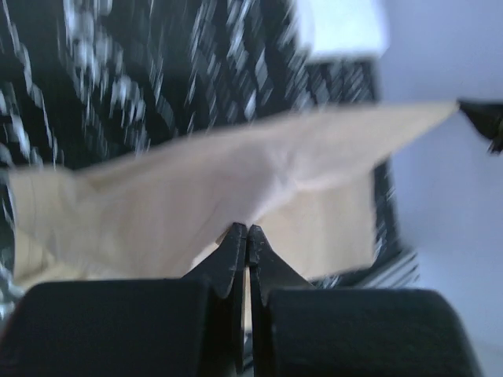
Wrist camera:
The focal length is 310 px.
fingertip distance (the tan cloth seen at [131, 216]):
254 millimeters.
